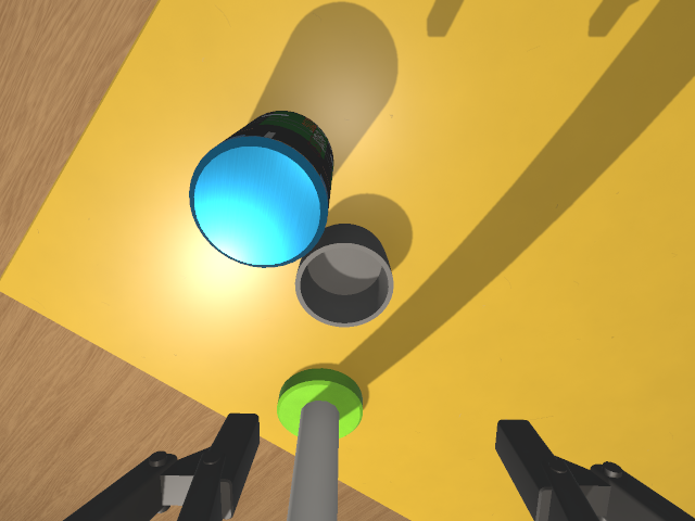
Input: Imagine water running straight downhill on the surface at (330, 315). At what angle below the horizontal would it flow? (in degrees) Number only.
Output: 88
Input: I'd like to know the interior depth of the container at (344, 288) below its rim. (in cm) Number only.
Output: 4.0
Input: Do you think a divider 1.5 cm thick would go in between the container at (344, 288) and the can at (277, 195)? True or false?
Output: true
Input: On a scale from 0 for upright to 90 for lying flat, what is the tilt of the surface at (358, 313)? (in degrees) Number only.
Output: 1
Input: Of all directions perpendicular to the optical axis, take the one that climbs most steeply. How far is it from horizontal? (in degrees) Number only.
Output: 28
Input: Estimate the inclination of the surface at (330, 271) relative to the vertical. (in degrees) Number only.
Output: 90
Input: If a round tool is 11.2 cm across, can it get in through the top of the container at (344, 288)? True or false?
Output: false
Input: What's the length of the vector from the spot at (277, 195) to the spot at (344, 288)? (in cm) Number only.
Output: 16.5
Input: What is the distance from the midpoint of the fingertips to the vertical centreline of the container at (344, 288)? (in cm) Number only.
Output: 4.7
